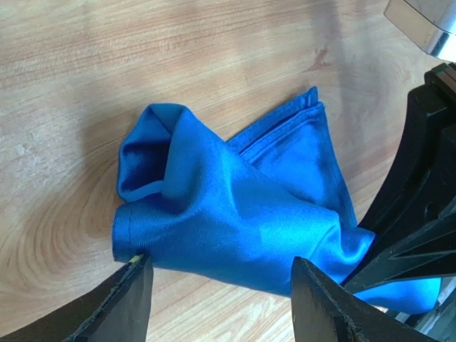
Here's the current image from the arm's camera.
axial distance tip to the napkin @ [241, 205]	3.9 cm
